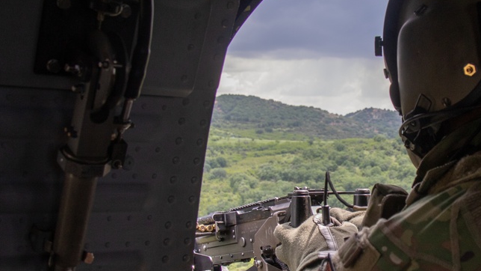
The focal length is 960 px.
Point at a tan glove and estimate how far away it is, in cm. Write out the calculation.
Location: (311, 239)
Edges: (275, 251), (356, 227)
Apparent span = √((356 − 275)² + (251 − 227)²) = 84 px
Actual span ≈ 13.8 cm
Distance from the camera = focal length × actual span ÷ apparent span = 960 × 13.8 ÷ 84 = 157.7 cm
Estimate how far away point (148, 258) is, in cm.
137.7
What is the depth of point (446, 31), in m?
1.319
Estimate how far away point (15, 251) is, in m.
1.276
